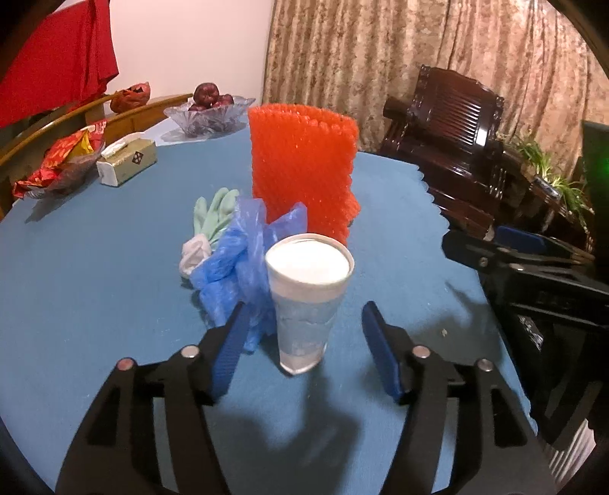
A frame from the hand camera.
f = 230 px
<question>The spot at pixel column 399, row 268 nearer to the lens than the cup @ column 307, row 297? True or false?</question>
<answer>False.</answer>
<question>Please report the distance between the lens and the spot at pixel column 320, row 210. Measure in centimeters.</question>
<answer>The camera is 19.9 centimeters from the spot at pixel column 320, row 210.</answer>
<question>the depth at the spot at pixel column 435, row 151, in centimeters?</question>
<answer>That's 129.1 centimeters.</answer>
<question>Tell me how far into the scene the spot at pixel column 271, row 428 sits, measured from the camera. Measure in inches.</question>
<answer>4.8 inches, roughly.</answer>
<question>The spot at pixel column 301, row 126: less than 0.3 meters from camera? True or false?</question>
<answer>True.</answer>
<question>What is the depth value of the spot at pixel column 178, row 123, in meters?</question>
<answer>It's 0.499 meters away.</answer>
